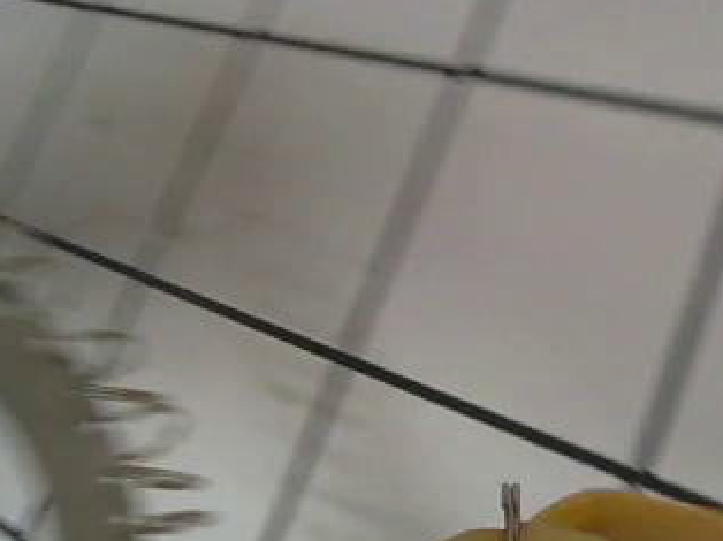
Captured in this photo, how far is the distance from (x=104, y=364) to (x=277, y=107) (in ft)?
0.367

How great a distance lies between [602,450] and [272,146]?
0.536ft

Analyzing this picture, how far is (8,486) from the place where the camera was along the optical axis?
0.352 metres

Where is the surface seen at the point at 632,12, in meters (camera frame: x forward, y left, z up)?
(0.266, -0.082, 0.079)

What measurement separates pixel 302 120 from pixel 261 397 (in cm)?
9.8

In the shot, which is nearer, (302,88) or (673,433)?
(673,433)

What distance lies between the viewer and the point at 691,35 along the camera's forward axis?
253 mm

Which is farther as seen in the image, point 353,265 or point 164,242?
point 164,242

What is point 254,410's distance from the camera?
30.0 centimetres

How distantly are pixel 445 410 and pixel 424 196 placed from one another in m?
0.069

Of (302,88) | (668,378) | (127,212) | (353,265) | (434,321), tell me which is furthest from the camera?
(127,212)

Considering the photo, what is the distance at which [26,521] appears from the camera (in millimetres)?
341

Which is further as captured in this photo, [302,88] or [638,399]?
[302,88]

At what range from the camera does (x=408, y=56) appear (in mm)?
309

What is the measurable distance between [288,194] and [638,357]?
139 mm

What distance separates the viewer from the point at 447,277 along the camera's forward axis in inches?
10.82

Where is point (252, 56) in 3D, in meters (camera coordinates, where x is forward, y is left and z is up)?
(0.351, 0.041, 0.081)

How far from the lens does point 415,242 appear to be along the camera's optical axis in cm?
28.5

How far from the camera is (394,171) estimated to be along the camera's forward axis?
298 millimetres

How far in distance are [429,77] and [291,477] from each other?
13.5 centimetres

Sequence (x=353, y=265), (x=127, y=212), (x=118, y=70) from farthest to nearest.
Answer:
1. (x=118, y=70)
2. (x=127, y=212)
3. (x=353, y=265)

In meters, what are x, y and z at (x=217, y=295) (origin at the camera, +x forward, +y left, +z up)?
(0.324, 0.048, -0.009)

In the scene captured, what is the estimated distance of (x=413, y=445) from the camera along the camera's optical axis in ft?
0.868
